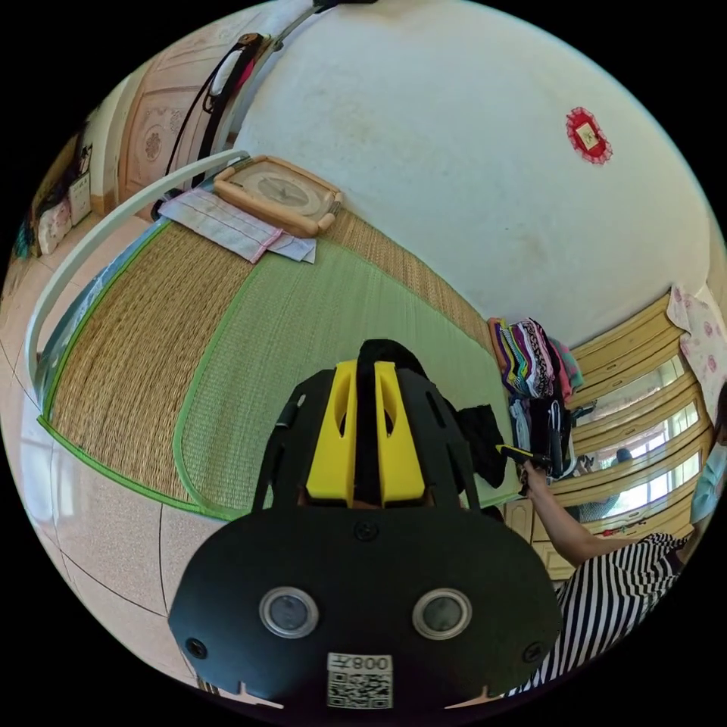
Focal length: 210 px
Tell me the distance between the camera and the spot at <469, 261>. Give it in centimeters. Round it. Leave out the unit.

103

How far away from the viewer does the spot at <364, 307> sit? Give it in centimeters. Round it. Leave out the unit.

67

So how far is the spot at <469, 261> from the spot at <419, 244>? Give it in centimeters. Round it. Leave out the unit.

31

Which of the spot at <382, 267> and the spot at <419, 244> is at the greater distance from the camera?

spot at <419, 244>

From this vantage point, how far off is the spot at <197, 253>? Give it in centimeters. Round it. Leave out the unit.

38

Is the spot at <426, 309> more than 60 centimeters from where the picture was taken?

yep

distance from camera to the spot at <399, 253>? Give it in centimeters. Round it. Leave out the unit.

96

